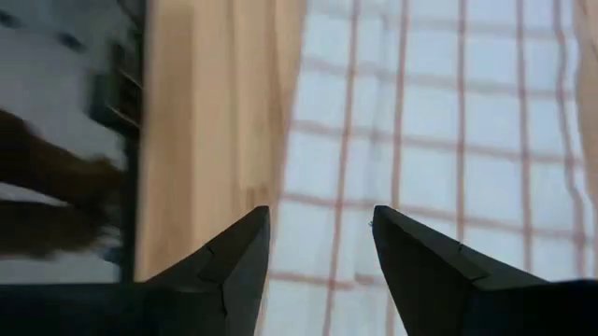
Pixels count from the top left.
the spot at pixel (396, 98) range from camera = 286 millimeters
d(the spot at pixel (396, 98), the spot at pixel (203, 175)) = 196 millimeters
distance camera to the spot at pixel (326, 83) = 293 millimeters
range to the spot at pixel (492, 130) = 276 millimeters
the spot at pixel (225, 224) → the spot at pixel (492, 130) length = 258 millimeters
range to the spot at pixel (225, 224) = 269 millimeters
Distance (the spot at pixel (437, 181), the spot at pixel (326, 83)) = 138 millimeters
